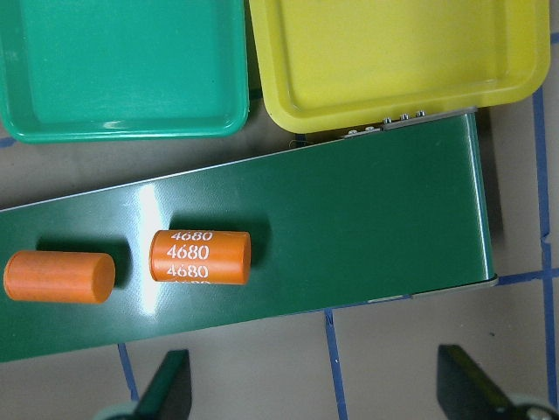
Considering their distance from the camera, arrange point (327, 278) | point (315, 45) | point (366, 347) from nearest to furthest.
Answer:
point (327, 278)
point (315, 45)
point (366, 347)

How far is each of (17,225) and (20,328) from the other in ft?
0.34

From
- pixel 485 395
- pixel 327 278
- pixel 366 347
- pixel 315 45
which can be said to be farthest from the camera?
pixel 366 347

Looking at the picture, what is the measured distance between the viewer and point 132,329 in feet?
1.29

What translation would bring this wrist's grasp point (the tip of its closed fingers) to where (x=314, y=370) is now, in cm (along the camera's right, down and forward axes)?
(2.6, 12.7, 30.7)

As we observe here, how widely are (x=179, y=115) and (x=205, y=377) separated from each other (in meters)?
0.30

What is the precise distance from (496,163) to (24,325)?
50.0 cm

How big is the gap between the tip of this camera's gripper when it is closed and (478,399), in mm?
64

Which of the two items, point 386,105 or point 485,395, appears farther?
point 386,105

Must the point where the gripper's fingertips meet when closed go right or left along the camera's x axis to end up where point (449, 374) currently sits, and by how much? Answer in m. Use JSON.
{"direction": "right", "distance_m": 0.044}

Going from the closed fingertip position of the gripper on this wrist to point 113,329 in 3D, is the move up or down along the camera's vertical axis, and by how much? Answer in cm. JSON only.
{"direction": "down", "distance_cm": 5.8}

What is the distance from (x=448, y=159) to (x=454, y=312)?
0.19 meters

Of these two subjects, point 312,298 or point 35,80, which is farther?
point 35,80

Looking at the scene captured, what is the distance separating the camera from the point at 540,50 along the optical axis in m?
0.37

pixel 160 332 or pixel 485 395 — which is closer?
pixel 485 395

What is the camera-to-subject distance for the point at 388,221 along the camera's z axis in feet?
1.19

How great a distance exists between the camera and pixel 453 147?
0.35 m

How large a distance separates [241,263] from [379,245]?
0.412 ft

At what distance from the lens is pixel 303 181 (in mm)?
362

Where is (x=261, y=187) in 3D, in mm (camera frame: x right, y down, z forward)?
(-18, -20, 365)

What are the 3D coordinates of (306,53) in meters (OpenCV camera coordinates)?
(0.025, -0.155, 0.405)

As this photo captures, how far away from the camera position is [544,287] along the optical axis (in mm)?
437

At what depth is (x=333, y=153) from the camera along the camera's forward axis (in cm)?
35.6

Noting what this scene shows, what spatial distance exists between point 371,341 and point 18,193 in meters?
0.43

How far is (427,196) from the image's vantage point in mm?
358

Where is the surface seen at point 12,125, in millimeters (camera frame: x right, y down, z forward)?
(-273, -86, 410)

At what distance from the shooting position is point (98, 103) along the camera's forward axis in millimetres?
424
